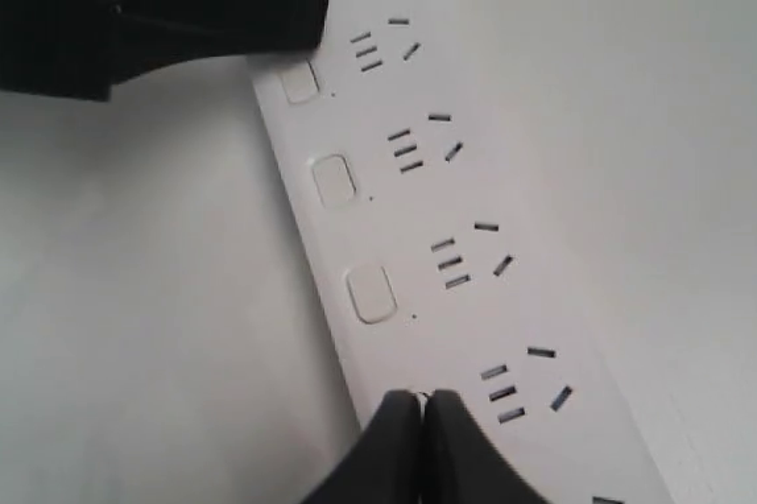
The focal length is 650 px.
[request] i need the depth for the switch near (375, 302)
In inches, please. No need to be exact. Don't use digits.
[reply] eight inches
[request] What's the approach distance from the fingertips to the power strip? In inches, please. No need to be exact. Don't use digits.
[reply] three inches
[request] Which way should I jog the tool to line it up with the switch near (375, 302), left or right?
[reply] left
